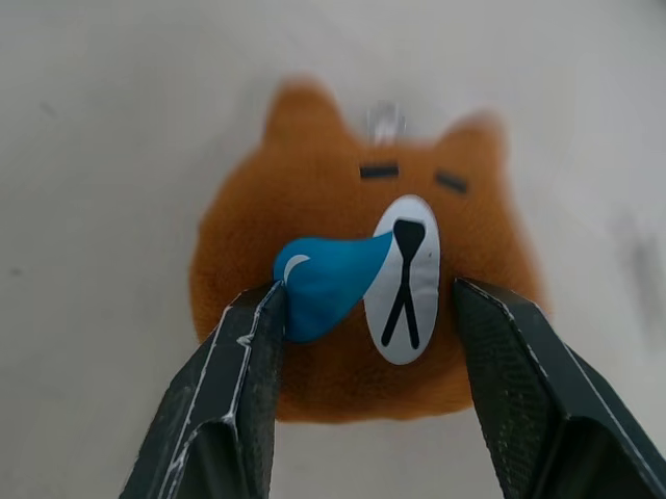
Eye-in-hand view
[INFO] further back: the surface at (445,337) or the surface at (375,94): surface at (375,94)
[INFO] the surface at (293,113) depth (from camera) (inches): 4.5
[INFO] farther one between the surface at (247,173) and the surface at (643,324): surface at (643,324)
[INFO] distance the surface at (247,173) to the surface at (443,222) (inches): 2.1
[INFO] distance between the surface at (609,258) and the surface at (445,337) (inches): 4.6
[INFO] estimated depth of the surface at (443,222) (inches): 4.1
